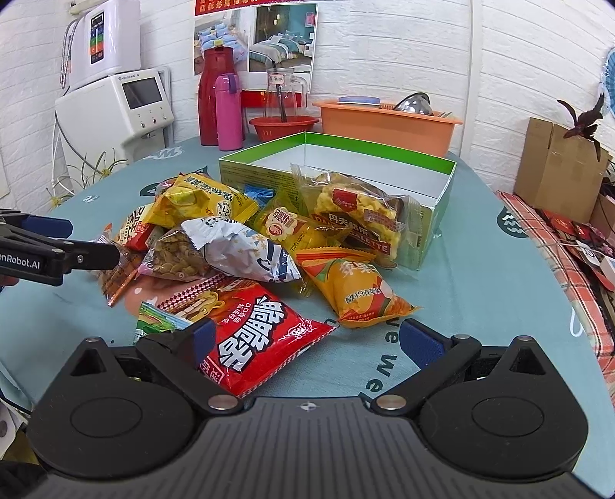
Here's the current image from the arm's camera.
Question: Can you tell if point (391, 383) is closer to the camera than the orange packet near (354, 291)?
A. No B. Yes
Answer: B

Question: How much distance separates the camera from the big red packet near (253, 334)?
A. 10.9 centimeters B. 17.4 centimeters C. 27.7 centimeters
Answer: B

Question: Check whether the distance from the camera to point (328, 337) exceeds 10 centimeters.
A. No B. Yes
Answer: B

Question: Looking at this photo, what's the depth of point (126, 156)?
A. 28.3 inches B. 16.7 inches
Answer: A

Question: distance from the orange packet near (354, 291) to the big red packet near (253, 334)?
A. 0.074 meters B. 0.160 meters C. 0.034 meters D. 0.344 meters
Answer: A

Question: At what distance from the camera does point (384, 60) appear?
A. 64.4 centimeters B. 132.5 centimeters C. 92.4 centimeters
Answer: A

